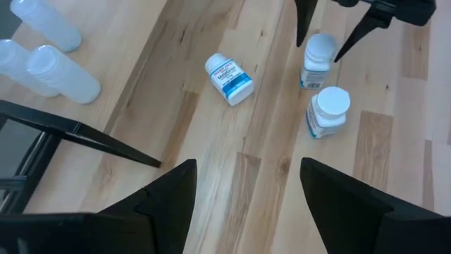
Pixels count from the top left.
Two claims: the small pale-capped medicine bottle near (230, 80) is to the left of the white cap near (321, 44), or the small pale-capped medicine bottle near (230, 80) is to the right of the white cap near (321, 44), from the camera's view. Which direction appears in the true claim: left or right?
left
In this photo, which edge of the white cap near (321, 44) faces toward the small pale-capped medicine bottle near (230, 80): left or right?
left
